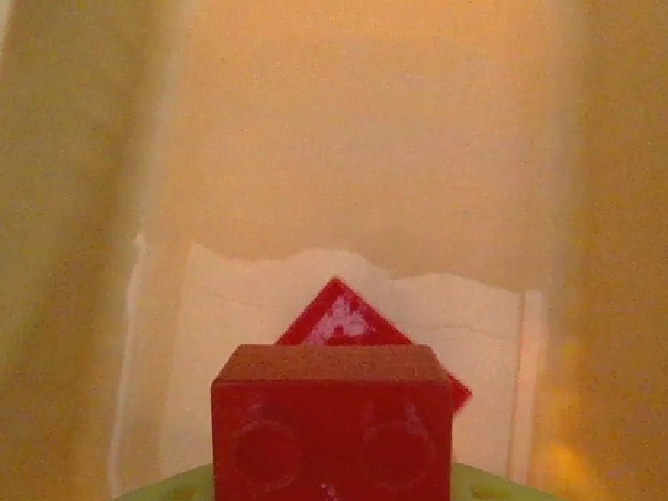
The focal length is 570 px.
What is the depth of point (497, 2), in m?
0.186
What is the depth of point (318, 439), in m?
0.070
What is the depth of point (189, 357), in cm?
17.9
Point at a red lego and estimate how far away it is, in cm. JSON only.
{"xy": [333, 436], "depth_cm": 7.0}
